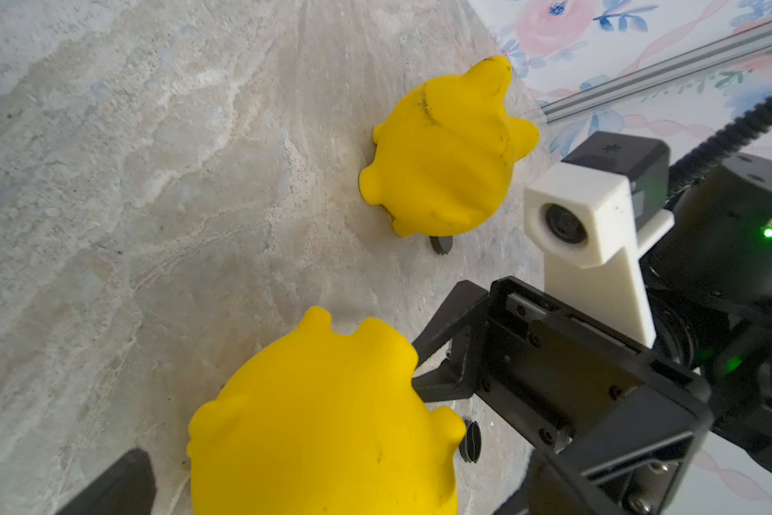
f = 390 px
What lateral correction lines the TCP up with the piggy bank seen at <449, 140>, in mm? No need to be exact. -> Right: 70 mm.
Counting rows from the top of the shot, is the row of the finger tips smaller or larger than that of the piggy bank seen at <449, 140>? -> Larger.
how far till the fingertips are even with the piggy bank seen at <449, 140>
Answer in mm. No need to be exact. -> 192 mm.
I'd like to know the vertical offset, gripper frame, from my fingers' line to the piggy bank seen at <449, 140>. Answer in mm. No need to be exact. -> Up: 29 mm.
